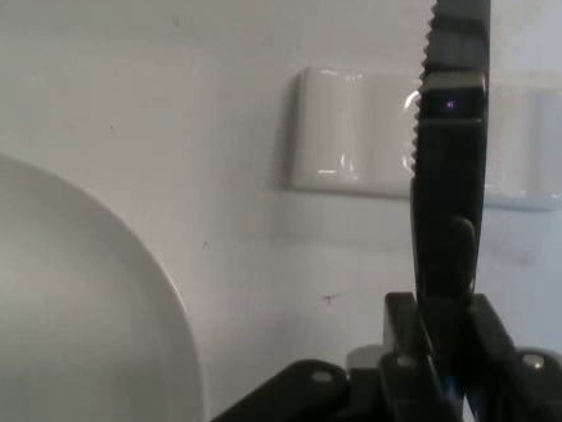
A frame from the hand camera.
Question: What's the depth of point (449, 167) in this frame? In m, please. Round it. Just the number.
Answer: 0.16

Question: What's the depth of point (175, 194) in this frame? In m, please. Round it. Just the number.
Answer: 0.29

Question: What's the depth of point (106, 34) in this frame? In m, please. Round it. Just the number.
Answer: 0.29

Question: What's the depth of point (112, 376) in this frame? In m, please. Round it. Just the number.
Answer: 0.29

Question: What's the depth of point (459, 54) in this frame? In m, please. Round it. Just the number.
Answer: 0.16

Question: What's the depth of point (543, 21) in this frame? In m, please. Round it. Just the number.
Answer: 0.30

